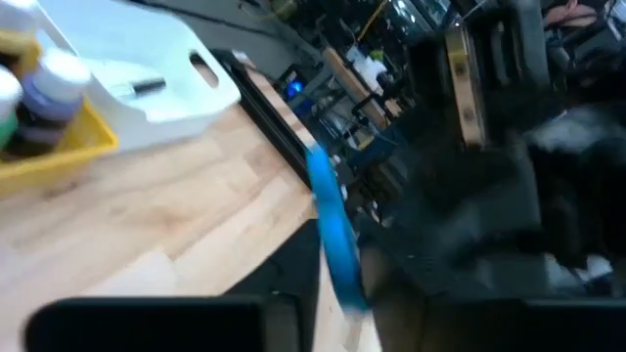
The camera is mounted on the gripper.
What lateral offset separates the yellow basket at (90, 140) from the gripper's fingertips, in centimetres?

19.5 cm left.

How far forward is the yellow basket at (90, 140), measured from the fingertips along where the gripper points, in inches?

Approximately 6.2 in.

